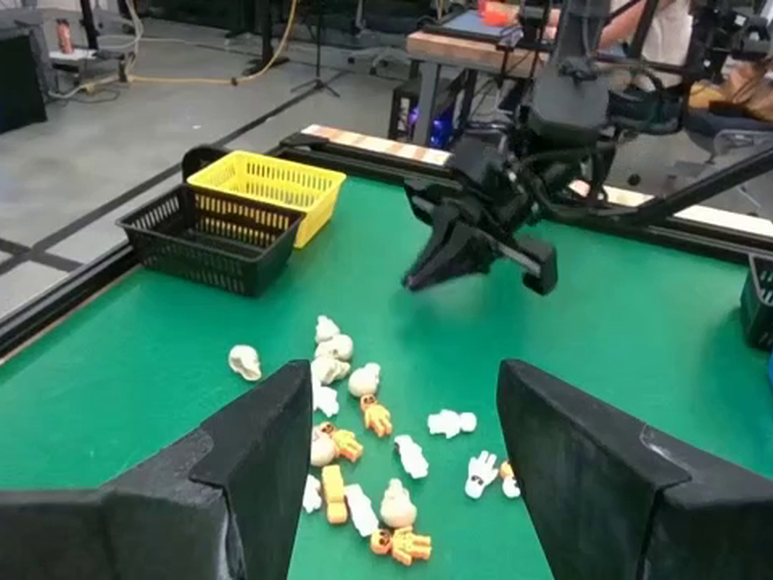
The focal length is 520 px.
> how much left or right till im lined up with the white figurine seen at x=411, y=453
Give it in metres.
right: 0.025 m
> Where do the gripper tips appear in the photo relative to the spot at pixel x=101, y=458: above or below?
above
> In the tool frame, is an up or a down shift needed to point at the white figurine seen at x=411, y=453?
down
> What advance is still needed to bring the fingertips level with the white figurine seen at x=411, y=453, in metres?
0.200 m
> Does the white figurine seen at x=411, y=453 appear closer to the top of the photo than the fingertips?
no
